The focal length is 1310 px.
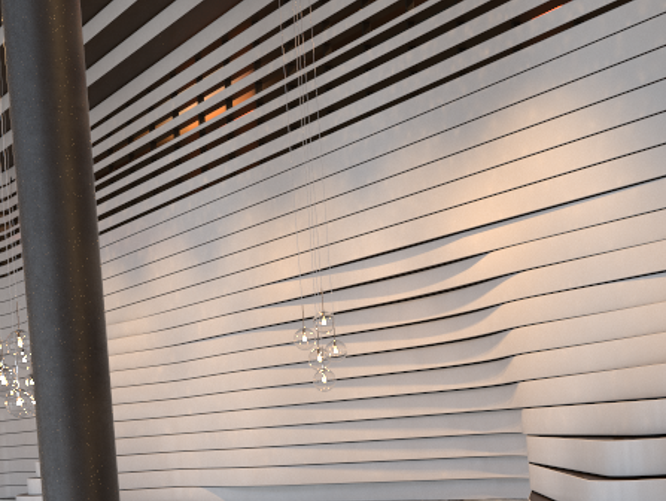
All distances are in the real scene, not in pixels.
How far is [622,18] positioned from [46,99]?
3509 mm

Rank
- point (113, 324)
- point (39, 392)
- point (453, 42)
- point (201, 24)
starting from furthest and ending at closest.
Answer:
point (113, 324), point (201, 24), point (453, 42), point (39, 392)

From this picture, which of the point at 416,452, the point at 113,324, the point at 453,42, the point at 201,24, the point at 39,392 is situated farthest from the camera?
the point at 113,324

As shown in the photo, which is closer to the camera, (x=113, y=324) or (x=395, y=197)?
(x=395, y=197)

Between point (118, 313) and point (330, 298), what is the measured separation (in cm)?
434

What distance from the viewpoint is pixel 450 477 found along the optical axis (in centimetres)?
1056

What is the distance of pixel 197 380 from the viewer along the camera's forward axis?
12907 millimetres

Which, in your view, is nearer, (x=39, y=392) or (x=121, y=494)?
(x=39, y=392)

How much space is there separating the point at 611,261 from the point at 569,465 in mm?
1419

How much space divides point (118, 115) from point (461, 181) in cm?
647

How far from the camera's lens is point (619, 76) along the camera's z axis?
8.05 metres

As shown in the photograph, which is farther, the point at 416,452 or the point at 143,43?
the point at 143,43

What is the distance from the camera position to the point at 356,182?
34.3 ft

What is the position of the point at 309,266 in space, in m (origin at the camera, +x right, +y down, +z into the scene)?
(-0.20, 0.14, 11.08)

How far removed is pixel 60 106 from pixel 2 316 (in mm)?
12127

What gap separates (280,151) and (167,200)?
90.2 inches

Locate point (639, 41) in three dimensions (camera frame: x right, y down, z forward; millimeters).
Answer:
(1766, -1182, 7907)

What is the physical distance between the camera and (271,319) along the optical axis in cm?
1170

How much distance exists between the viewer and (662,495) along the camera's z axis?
19.4 ft

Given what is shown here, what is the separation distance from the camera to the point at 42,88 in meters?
6.42

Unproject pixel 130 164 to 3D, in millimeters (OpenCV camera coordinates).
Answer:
(-2172, -898, 14356)

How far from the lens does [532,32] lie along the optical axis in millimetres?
8718

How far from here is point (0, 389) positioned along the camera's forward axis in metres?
7.58
